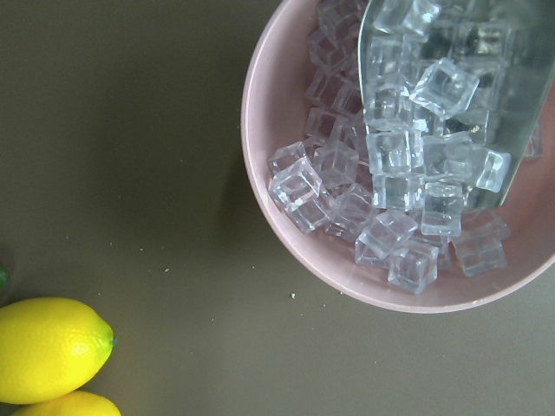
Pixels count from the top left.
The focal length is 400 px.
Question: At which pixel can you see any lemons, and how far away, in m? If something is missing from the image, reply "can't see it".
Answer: (52, 347), 0.25m

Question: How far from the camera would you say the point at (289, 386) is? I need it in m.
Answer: Depth: 0.32m.

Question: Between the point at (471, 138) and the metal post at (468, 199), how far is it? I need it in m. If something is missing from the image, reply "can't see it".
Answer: can't see it

